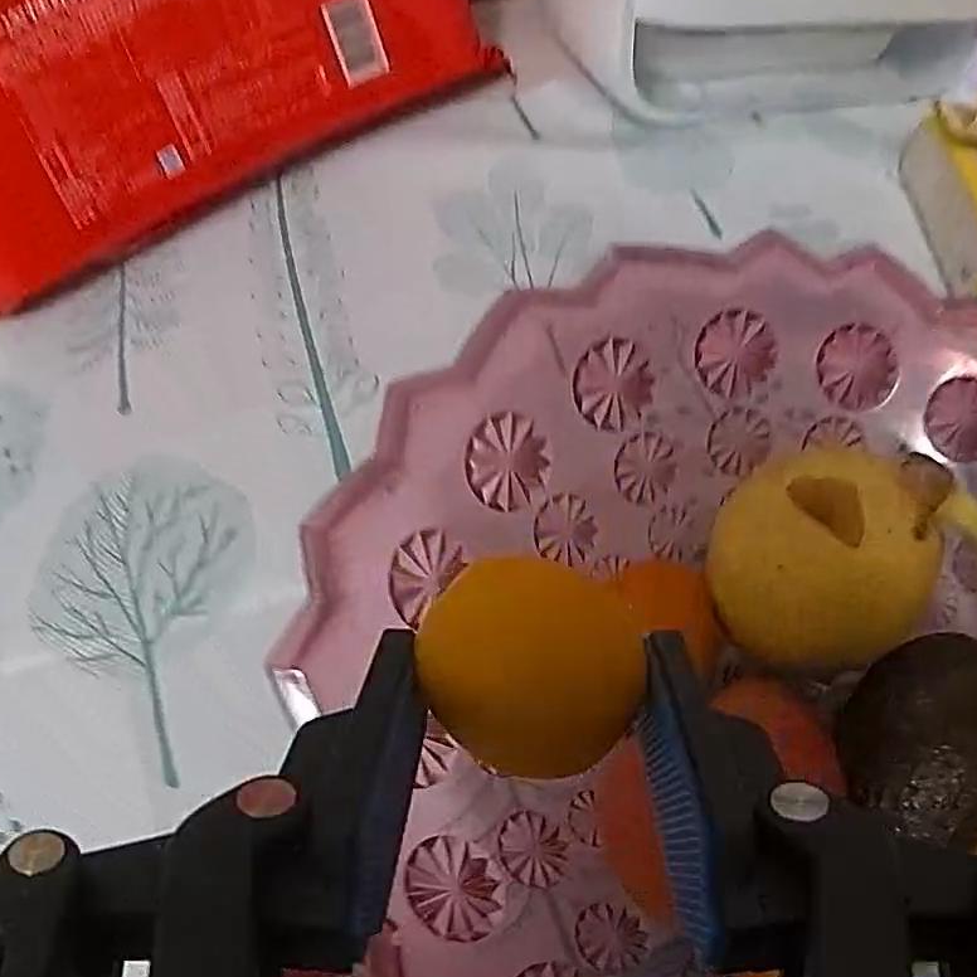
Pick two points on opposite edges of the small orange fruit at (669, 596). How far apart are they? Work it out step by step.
Physical size: about 3.5 cm
Edge pixels: (644, 560), (714, 662)
Apparent size = sqrt((714 - 644)^2 + (662 - 560)^2) = 124 px
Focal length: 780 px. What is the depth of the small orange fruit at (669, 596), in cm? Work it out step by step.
Distance = focal length * physical size / apparent size = 780 * 3.5 / 124 = 22.0 cm
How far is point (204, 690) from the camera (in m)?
0.241
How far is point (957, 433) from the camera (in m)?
0.235
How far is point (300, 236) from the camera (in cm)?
33.7
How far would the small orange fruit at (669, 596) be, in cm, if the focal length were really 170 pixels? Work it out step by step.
Distance = focal length * physical size / apparent size = 170 * 3.5 / 124 = 4.8 cm
